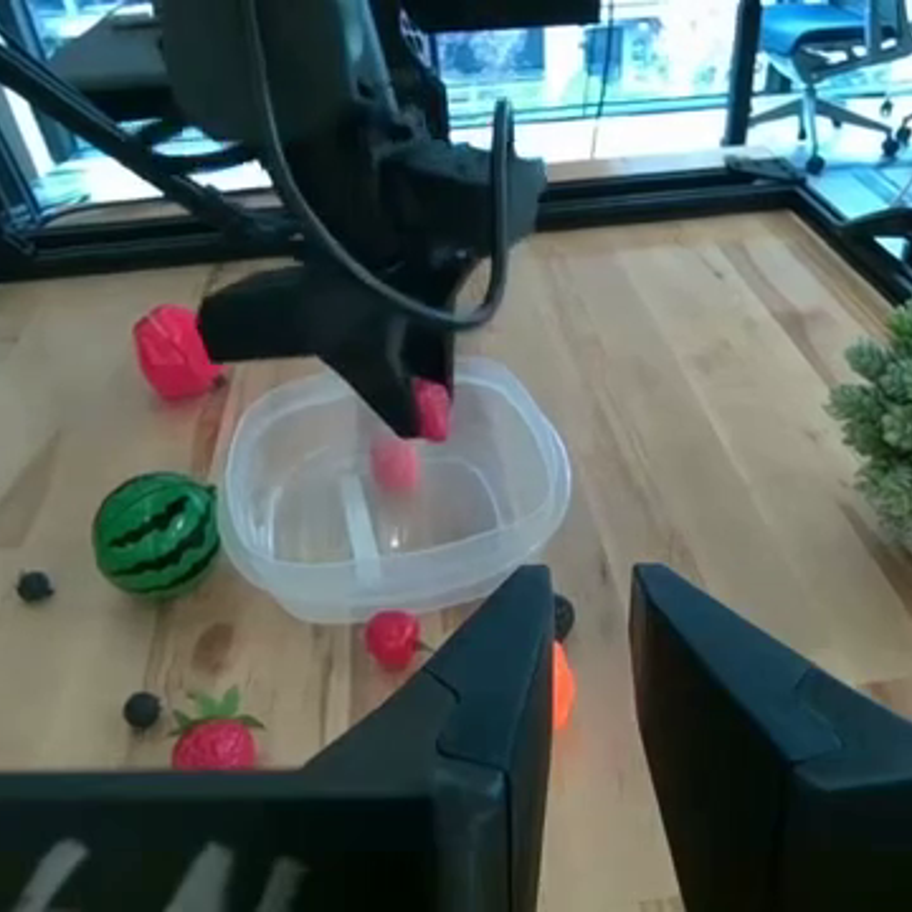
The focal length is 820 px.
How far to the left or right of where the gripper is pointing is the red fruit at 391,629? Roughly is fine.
3 inches left.

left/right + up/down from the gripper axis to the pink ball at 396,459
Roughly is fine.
3 inches left; 4 inches down.

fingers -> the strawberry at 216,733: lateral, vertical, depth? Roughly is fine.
5 inches left; 6 inches down; 6 inches forward.

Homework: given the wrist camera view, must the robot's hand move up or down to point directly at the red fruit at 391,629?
Down.

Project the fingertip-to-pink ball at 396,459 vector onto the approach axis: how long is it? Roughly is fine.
14 inches.

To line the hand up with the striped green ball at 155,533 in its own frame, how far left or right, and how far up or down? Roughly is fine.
7 inches left; 5 inches down.

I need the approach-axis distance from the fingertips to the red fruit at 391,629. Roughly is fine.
9 inches.

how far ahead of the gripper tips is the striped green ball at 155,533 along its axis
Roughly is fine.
10 inches.

